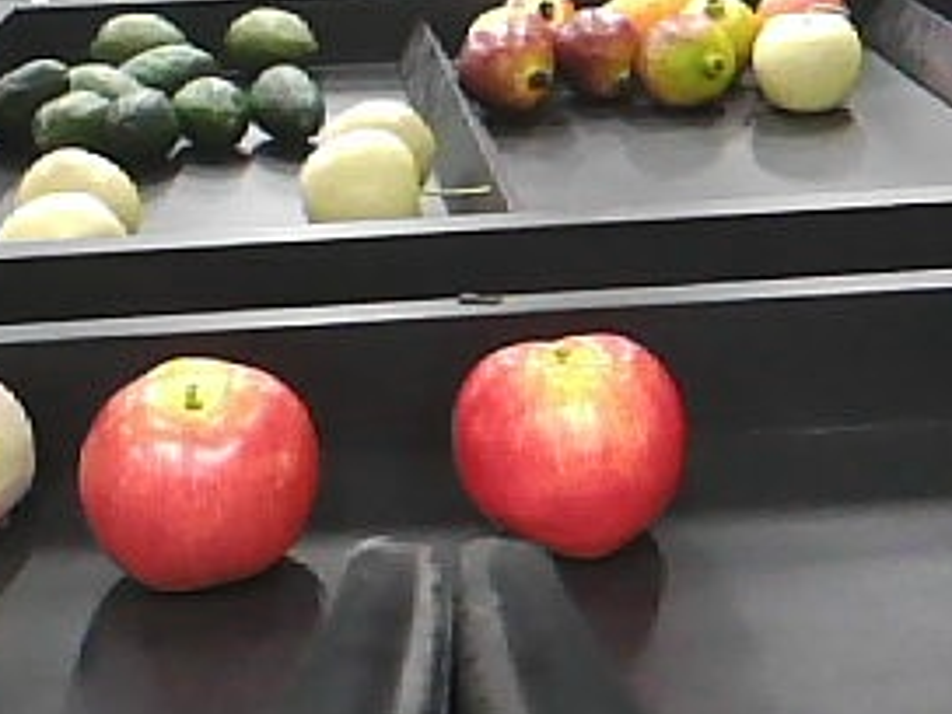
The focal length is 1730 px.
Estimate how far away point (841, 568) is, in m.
0.704
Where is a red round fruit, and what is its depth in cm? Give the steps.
Pixel: (197, 460)
Endpoints: (78, 474), (320, 474)
Span in pixels = 320 - 78 = 242 px
True span ≈ 9.7 cm
Depth = focal length * true span / span in pixels = 1730 * 9.7 / 242 = 69.3 cm
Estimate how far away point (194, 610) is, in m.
0.705
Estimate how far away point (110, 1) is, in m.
1.600
